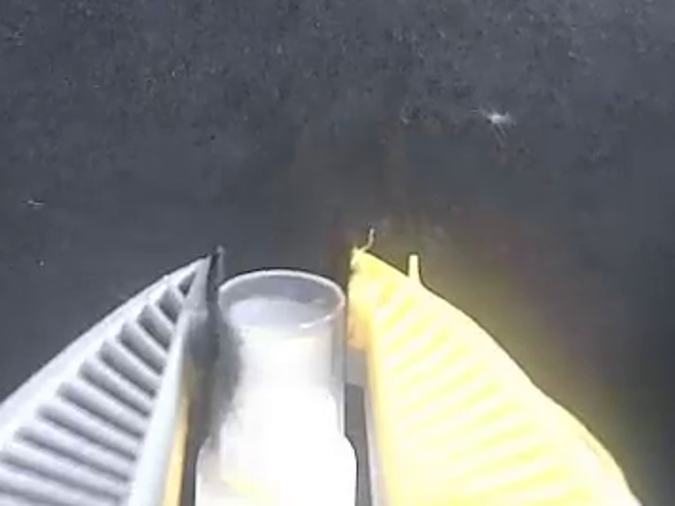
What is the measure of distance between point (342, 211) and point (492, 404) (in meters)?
0.187

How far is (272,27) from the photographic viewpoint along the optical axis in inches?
10.23

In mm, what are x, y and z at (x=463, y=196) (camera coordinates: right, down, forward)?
(44, -20, 301)

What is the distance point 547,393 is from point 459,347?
238 mm

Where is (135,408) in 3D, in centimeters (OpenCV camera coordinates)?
(-2.3, 1.8, 10.3)

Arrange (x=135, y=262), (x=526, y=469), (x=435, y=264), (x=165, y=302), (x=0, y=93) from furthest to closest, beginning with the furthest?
(x=435, y=264) > (x=135, y=262) > (x=0, y=93) > (x=165, y=302) > (x=526, y=469)

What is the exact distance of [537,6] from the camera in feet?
0.937

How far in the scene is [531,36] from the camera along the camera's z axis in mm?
289

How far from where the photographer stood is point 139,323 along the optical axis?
0.389ft

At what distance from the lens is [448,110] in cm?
28.8

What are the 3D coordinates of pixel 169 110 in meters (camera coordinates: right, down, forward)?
(-0.051, -0.043, 0.258)

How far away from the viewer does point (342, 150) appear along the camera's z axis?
0.280m

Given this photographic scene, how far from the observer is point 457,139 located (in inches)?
11.52

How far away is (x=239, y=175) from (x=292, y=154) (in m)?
0.018

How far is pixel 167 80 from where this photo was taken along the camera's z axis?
0.255 meters

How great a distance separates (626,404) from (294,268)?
6.14 inches

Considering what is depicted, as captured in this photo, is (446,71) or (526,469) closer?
(526,469)

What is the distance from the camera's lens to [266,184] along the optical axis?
276 mm

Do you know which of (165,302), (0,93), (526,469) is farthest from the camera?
(0,93)

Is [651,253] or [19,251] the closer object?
[19,251]

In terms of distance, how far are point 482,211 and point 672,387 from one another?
12.2 cm

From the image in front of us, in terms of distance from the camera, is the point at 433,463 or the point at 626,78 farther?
the point at 626,78
